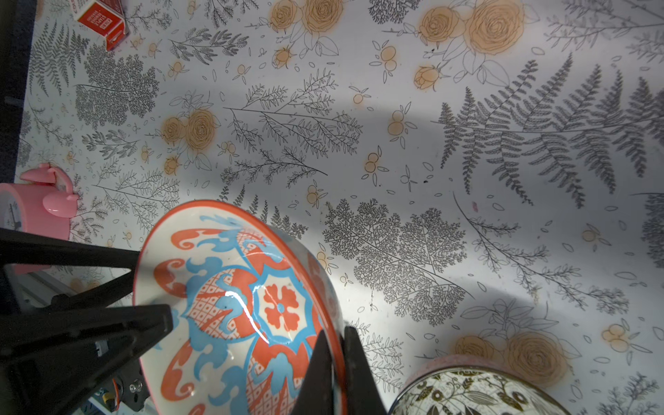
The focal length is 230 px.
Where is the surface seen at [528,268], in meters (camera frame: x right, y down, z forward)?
(0.146, 0.042, 0.176)

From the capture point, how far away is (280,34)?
0.763ft

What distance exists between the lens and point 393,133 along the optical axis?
0.202 m

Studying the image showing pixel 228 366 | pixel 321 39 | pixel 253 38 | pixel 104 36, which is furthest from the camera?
pixel 104 36

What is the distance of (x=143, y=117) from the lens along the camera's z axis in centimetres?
28.6

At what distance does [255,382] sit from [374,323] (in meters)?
0.114

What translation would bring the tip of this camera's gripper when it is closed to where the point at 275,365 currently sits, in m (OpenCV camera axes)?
(-0.034, 0.029, 0.032)

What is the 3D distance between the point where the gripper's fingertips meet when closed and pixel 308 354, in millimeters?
36

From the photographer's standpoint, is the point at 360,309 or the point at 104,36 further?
the point at 104,36

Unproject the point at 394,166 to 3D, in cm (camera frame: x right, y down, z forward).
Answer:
(5.2, -3.5, 20.3)

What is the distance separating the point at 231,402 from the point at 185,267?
0.071m

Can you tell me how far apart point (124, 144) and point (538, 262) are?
454mm

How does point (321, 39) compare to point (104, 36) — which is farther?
point (104, 36)

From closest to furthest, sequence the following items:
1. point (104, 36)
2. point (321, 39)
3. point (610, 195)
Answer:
point (610, 195) → point (321, 39) → point (104, 36)

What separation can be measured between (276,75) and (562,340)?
1.046 ft

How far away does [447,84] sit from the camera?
0.190 m

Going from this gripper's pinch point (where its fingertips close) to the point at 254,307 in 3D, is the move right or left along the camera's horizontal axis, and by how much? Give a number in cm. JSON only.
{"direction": "left", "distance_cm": 4.8}

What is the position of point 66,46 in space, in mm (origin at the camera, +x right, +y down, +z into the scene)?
(-378, -213, 326)

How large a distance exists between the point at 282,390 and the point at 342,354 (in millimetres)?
68

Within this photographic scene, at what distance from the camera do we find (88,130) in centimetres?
31.5

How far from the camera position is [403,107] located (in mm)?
200

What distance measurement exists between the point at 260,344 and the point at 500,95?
0.769ft

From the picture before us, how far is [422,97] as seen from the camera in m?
0.195

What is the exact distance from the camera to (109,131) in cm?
30.4

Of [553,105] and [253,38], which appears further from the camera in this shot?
[253,38]

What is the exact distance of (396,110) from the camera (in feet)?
0.661

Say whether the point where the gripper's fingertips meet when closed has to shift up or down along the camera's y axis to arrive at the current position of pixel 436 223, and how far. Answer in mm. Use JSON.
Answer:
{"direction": "up", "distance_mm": 40}
